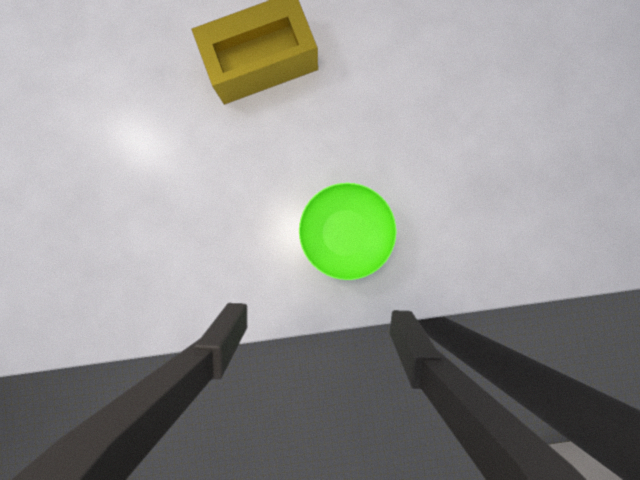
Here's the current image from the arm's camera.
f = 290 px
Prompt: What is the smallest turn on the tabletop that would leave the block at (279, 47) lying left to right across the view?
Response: 21 degrees

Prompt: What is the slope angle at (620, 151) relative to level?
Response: 0 degrees

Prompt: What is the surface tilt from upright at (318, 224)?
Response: 65 degrees

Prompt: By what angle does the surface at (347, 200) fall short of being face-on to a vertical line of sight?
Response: 29 degrees

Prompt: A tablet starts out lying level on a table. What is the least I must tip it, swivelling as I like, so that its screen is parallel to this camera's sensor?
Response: 4 degrees

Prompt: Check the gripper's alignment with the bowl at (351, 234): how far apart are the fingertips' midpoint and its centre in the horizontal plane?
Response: 7cm

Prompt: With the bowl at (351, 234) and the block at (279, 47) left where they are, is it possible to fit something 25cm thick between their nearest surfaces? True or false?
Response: false

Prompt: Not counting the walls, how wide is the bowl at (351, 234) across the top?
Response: 10cm

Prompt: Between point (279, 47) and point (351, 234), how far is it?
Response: 22cm

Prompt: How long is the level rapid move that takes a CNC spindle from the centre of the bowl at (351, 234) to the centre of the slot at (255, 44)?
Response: 22cm

